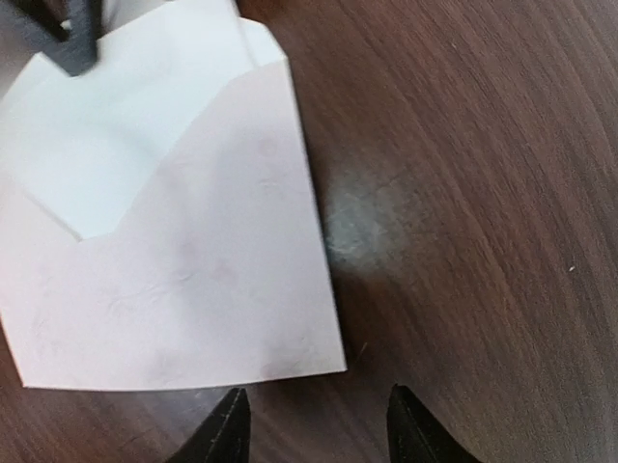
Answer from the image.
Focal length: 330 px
<question>how far away is pixel (x=238, y=184) from the camera in this shot
Options: 6.8 cm | 10.7 cm</question>
<answer>10.7 cm</answer>
<question>Tell me how far it is between pixel (x=136, y=388) and pixel (x=238, y=184).
Options: 9.3 cm | 14.3 cm</question>
<answer>9.3 cm</answer>
<question>I'm checking: pixel (x=136, y=388) further than 26 cm from the camera?
Options: No | Yes</question>
<answer>No</answer>
<question>Determine whether pixel (x=54, y=70) is located at a distance greater than 5.3 cm from the camera.
Options: No | Yes</question>
<answer>Yes</answer>
